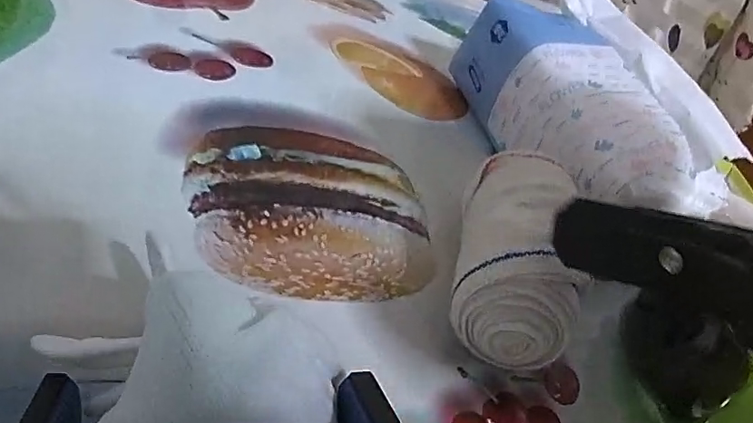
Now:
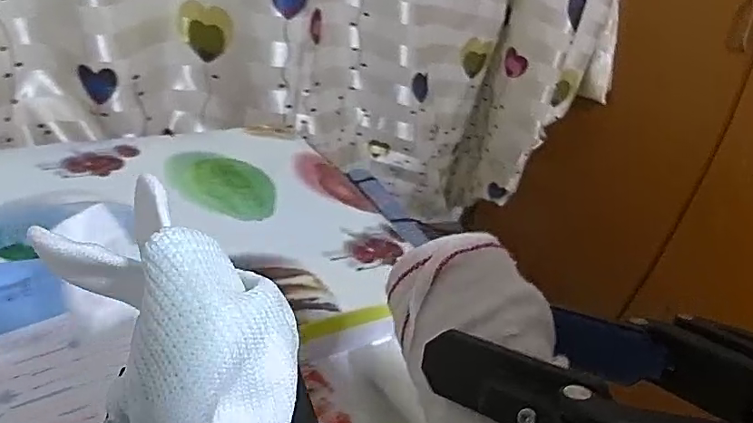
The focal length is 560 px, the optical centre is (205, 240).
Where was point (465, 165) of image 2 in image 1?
hidden
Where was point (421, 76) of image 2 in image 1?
[677, 28]
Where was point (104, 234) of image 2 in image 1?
[609, 9]
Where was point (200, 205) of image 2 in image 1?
hidden
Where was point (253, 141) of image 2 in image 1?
hidden
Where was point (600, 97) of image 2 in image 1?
out of view
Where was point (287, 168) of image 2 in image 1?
hidden
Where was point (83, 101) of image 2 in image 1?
out of view
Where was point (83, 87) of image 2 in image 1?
out of view
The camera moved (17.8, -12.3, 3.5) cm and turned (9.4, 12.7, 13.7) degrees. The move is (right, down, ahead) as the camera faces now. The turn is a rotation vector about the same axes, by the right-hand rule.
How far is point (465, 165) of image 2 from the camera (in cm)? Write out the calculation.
Same point in image 1: hidden, so can't triangulate
Depth ~ 94.6 cm
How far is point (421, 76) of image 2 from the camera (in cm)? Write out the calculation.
Same point in image 1: (677, 28)
Lens distortion: too large to triangulate
Depth ~ 75.5 cm
